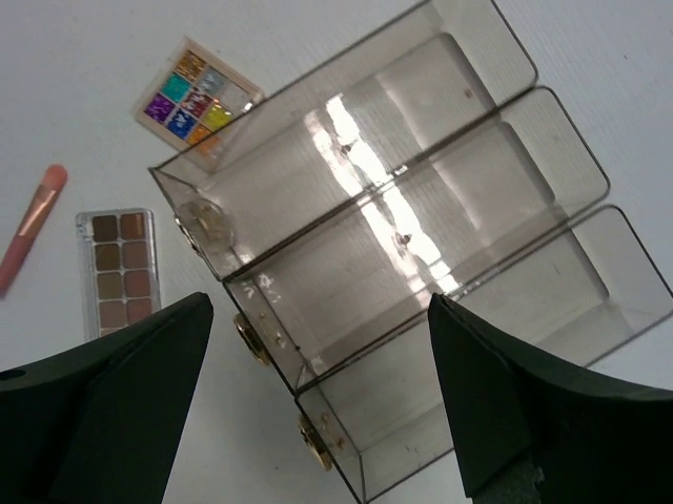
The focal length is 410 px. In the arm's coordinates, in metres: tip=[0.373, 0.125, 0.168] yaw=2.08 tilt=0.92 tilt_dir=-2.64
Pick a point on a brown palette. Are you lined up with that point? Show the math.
Brown palette: pixel (118, 236)
Going straight down, the gripper lands at: (326, 287)
Error right in the picture ~ -0.153 m
Error up in the picture ~ 0.036 m
Picture right, in the arm's axes = (cos(yaw), sin(yaw)) = (cos(2.08), sin(2.08)) = (-0.487, 0.873)
Picture up, in the arm's axes = (-sin(yaw), cos(yaw)) = (-0.873, -0.487)
Move = error right * picture right + error up * picture up = -0.153 * (-0.487, 0.873) + 0.036 * (-0.873, -0.487) = (0.043, -0.151) m
Goal = tip + move = (0.373, 0.125) + (0.043, -0.151) = (0.416, -0.026) m
Length of the move = sqrt(0.043**2 + (-0.151)**2) = 0.157 m
Lined up (within 0.02 m)? 0.157 >= 0.02, so no
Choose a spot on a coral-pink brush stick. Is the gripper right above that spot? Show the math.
Coral-pink brush stick: pixel (55, 177)
Going straight down, the gripper lands at: (326, 287)
Error right in the picture ~ -0.201 m
Error up in the picture ~ 0.079 m
Picture right, in the arm's axes = (cos(yaw), sin(yaw)) = (cos(2.08), sin(2.08)) = (-0.487, 0.873)
Picture up, in the arm's axes = (-sin(yaw), cos(yaw)) = (-0.873, -0.487)
Move = error right * picture right + error up * picture up = -0.201 * (-0.487, 0.873) + 0.079 * (-0.873, -0.487) = (0.029, -0.214) m
Goal = tip + move = (0.373, 0.125) + (0.029, -0.214) = (0.402, -0.089) m
Length of the move = sqrt(0.029**2 + (-0.214)**2) = 0.216 m
Lined up (within 0.02 m)? 0.216 >= 0.02, so no
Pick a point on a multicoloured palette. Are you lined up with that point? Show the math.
Multicoloured palette: pixel (195, 99)
Going straight down, the gripper lands at: (326, 287)
Error right in the picture ~ -0.097 m
Error up in the picture ~ 0.136 m
Picture right, in the arm's axes = (cos(yaw), sin(yaw)) = (cos(2.08), sin(2.08)) = (-0.487, 0.873)
Picture up, in the arm's axes = (-sin(yaw), cos(yaw)) = (-0.873, -0.487)
Move = error right * picture right + error up * picture up = -0.097 * (-0.487, 0.873) + 0.136 * (-0.873, -0.487) = (-0.071, -0.151) m
Goal = tip + move = (0.373, 0.125) + (-0.071, -0.151) = (0.302, -0.026) m
Length of the move = sqrt((-0.071)**2 + (-0.151)**2) = 0.167 m
Lined up (within 0.02 m)? 0.167 >= 0.02, so no
